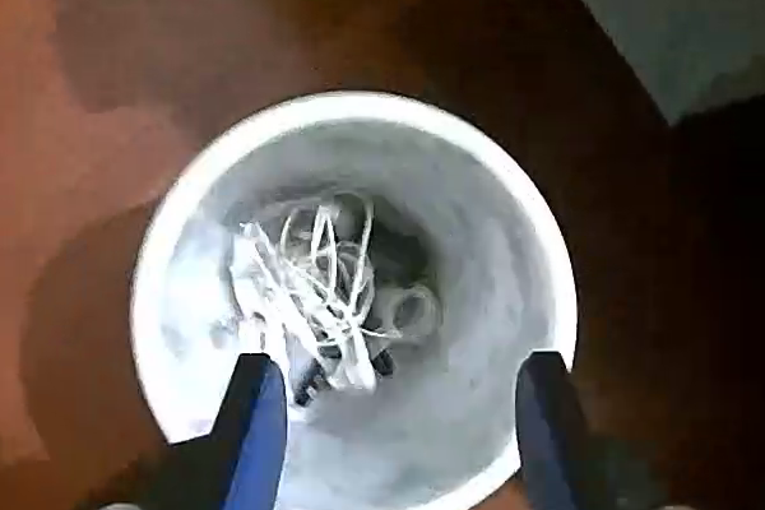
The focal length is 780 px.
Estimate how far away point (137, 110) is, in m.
0.476
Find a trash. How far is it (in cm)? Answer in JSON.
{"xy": [328, 287], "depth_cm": 48.2}
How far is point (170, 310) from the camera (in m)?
0.331
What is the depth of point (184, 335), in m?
0.377
